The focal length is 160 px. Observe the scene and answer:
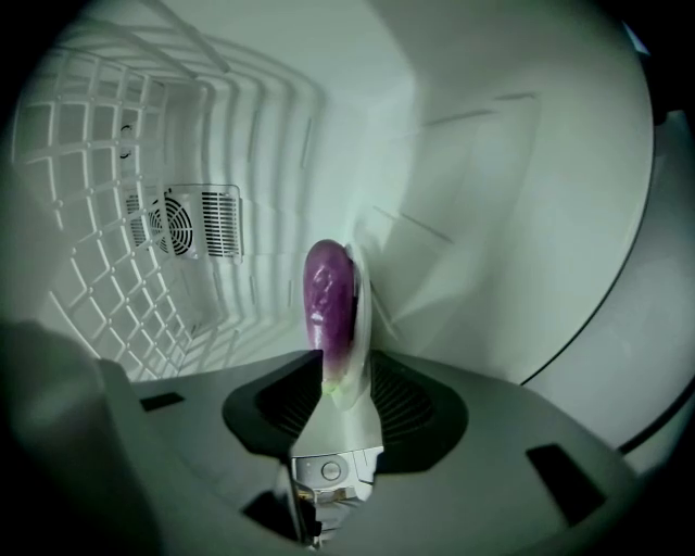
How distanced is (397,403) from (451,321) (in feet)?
0.159

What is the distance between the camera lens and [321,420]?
173mm

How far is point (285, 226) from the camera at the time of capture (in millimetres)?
199

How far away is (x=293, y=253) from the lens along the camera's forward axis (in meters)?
0.221

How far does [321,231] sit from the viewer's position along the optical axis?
210mm

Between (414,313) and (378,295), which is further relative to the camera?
(378,295)

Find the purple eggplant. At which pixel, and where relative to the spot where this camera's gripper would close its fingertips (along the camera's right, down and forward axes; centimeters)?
(329,292), offset (-0.5, -4.0, 1.0)

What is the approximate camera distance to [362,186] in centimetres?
17.4

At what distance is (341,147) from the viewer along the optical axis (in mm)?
156

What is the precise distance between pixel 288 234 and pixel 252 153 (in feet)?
0.348

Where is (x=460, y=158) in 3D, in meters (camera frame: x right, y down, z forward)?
(0.057, -0.058, 0.062)

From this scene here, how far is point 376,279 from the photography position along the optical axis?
0.455 ft

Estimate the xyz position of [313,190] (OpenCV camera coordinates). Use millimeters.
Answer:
(-40, -100, 180)

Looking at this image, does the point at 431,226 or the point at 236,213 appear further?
the point at 236,213

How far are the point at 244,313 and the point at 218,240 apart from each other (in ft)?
0.452

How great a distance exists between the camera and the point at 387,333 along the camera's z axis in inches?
4.68

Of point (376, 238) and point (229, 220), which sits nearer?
point (376, 238)

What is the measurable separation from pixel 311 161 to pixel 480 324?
205 millimetres
